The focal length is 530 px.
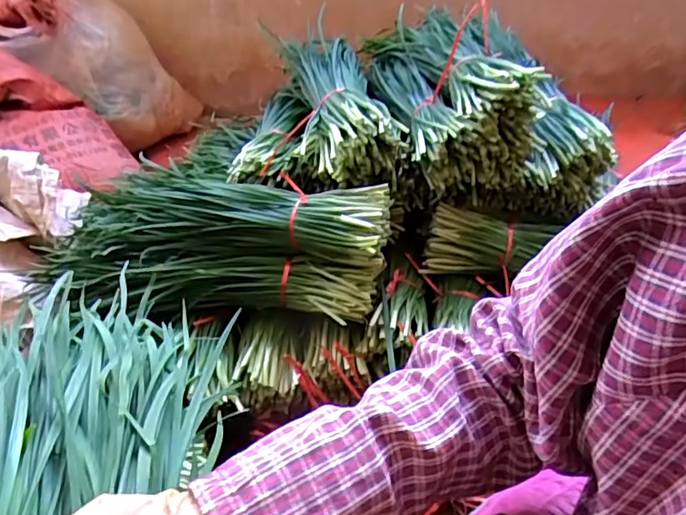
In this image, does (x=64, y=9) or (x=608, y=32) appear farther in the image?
(x=608, y=32)

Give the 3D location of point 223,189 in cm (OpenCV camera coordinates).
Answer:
(-17.3, -9.8, 76.5)

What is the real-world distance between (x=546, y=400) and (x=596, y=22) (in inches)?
60.37

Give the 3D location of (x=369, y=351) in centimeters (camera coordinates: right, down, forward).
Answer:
(3.6, 12.8, 72.2)

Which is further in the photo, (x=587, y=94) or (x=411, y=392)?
(x=587, y=94)

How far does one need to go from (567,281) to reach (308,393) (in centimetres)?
54.6

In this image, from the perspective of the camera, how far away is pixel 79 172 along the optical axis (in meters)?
1.147

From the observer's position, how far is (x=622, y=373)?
221 millimetres

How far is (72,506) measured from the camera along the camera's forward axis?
0.317 m

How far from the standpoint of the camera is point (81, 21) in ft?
4.134

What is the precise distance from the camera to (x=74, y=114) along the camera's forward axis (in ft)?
3.925

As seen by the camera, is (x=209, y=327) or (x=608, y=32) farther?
(x=608, y=32)

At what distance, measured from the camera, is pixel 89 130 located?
1.194m

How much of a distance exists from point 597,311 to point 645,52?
1653 millimetres

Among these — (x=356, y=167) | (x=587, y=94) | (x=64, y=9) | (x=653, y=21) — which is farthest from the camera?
(x=587, y=94)

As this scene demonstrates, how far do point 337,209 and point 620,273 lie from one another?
47.6cm

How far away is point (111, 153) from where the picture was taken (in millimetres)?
1198

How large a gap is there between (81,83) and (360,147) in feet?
3.001

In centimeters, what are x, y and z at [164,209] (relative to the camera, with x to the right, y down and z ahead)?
(-25.2, -6.8, 74.6)

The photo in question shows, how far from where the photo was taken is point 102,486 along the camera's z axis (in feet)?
1.079

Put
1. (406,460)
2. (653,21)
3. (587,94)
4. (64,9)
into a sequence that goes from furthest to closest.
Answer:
(587,94)
(653,21)
(64,9)
(406,460)

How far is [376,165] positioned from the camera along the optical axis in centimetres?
74.0

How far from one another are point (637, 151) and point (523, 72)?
1269 millimetres
